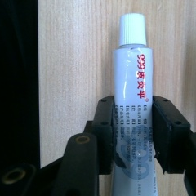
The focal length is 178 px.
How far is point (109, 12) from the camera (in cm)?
10.7
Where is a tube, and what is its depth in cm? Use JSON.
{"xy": [132, 94], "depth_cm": 8.1}
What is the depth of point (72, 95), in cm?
11.1
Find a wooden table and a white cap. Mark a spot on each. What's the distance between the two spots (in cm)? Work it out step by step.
Wooden table: at (190, 61), depth ≈ 10.8 cm
White cap: at (132, 28), depth ≈ 8.0 cm
Difference in the image plane ≈ 3.9 cm
Depth difference = 10.8 − 8.0 = 2.8 cm
Distance = √(difference in the image plane² + depth difference²) = √(3.9² + 2.8²) = 4.8 cm
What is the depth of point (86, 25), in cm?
10.8
